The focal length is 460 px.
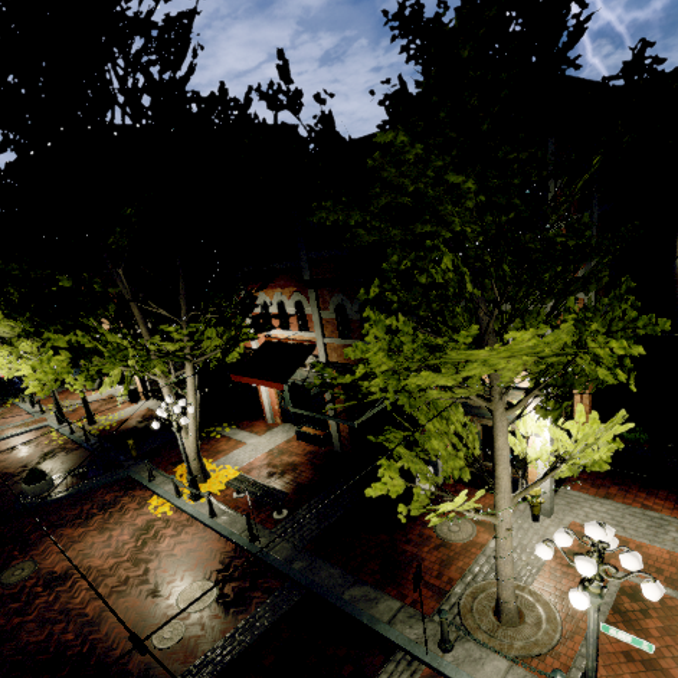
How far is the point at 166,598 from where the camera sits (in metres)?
10.6

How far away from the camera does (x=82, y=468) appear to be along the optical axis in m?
17.7

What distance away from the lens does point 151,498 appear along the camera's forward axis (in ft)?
49.5

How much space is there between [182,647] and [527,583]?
7508mm

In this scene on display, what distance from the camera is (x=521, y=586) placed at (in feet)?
31.9

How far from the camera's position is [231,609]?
10.1 metres

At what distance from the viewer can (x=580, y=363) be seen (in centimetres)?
611

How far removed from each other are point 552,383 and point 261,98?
5572mm

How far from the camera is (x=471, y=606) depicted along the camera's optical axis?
368 inches

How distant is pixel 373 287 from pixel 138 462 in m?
15.1

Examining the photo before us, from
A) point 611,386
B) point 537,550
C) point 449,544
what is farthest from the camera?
point 611,386

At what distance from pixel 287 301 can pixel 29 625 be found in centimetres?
1203

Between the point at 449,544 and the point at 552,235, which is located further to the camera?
the point at 449,544

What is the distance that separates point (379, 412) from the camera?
16153 millimetres

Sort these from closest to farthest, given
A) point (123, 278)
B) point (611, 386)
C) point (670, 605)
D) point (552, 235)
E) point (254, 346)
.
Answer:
point (552, 235)
point (670, 605)
point (123, 278)
point (611, 386)
point (254, 346)

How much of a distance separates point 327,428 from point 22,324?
15.1 metres

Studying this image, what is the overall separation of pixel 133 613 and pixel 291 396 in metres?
9.87

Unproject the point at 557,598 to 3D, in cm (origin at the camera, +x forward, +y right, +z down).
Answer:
(939, 441, 528)

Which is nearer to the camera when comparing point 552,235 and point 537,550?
point 552,235

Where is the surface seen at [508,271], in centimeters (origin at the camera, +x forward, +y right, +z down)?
(518, 180, -70)

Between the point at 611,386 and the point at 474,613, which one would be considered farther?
the point at 611,386

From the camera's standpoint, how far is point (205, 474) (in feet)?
50.6

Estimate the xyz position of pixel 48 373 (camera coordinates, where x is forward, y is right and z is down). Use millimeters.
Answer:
(12068, -8055, 967)
